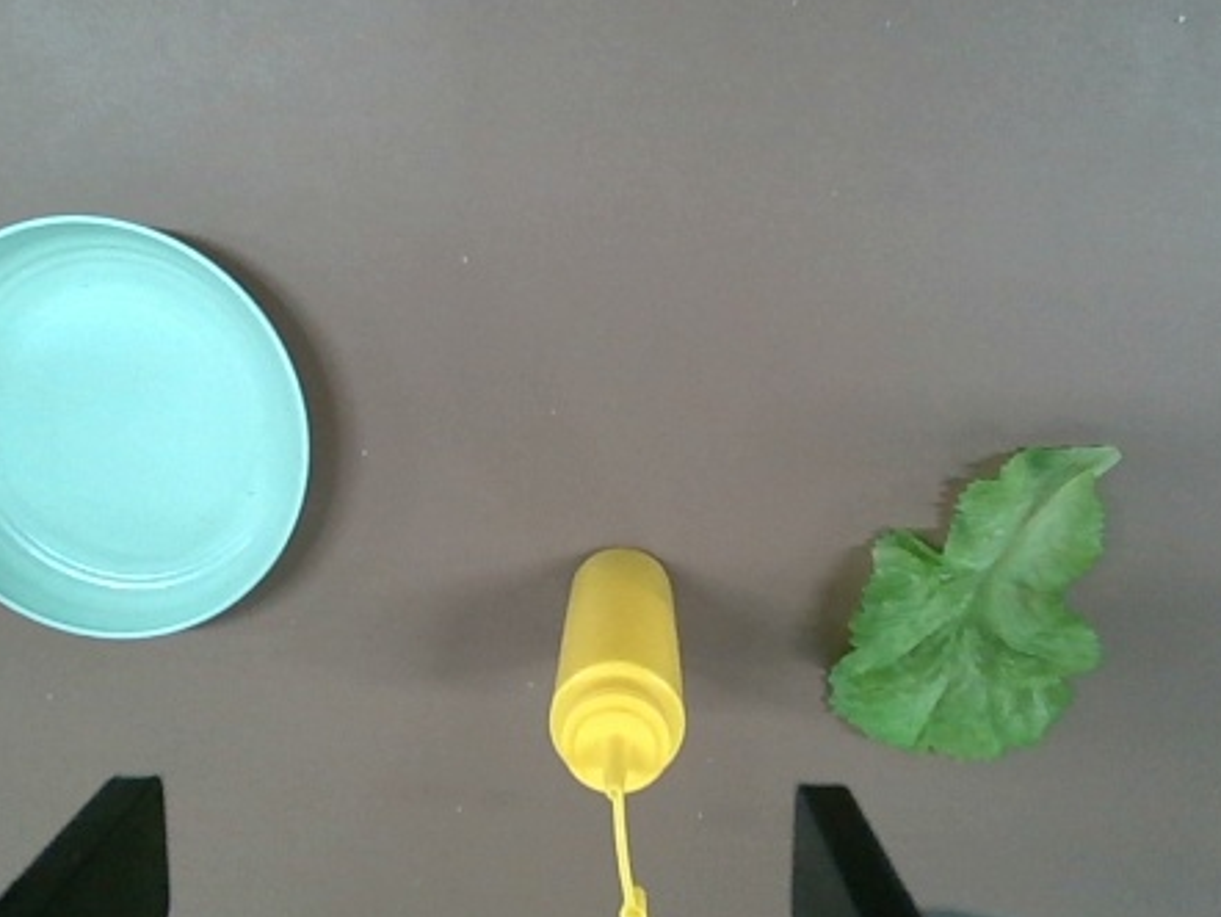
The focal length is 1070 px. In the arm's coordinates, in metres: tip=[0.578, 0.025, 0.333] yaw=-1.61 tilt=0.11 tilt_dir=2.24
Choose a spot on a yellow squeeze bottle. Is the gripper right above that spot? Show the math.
Yellow squeeze bottle: at (617, 697)
Where the gripper would land: (586, 414)
Error right in the picture ≈ 0.017 m
Error up in the picture ≈ -0.047 m
Picture right, in the arm's axes = (cos(yaw), sin(yaw)) = (cos(-1.61), sin(-1.61)) = (-0.039, -0.999)
Picture up, in the arm's axes = (-sin(yaw), cos(yaw)) = (0.999, -0.039)
Move = error right × picture right + error up × picture up = 0.017 × (-0.039, -0.999) + (-0.047) × (0.999, -0.039) = (-0.048, -0.015) m
Target = tip + move = (0.578, 0.025) + (-0.048, -0.015) = (0.530, 0.010) m
Length of the move = √((-0.048)² + (-0.015)²) = 0.050 m
Lined up (within 0.02 m)? 0.050 ≥ 0.02, so no
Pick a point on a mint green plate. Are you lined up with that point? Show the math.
Mint green plate: at (95, 399)
Where the gripper would land: (586, 414)
Error right in the picture ≈ -0.232 m
Error up in the picture ≈ 0.009 m
Picture right, in the arm's axes = (cos(yaw), sin(yaw)) = (cos(-1.61), sin(-1.61)) = (-0.039, -0.999)
Picture up, in the arm's axes = (-sin(yaw), cos(yaw)) = (0.999, -0.039)
Move = error right × picture right + error up × picture up = -0.232 × (-0.039, -0.999) + 0.009 × (0.999, -0.039) = (0.018, 0.231) m
Target = tip + move = (0.578, 0.025) + (0.018, 0.231) = (0.596, 0.256) m
Length of the move = √(0.018² + 0.231²) = 0.232 m
Lined up (within 0.02 m)? 0.232 ≥ 0.02, so no
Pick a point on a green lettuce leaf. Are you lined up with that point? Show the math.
Green lettuce leaf: at (968, 650)
Where the gripper would land: (586, 414)
Error right in the picture ≈ 0.175 m
Error up in the picture ≈ -0.109 m
Picture right, in the arm's axes = (cos(yaw), sin(yaw)) = (cos(-1.61), sin(-1.61)) = (-0.039, -0.999)
Picture up, in the arm's axes = (-sin(yaw), cos(yaw)) = (0.999, -0.039)
Move = error right × picture right + error up × picture up = 0.175 × (-0.039, -0.999) + (-0.109) × (0.999, -0.039) = (-0.116, -0.171) m
Target = tip + move = (0.578, 0.025) + (-0.116, -0.171) = (0.462, -0.146) m
Length of the move = √((-0.116)² + (-0.171)²) = 0.207 m
Lined up (within 0.02 m)? 0.207 ≥ 0.02, so no
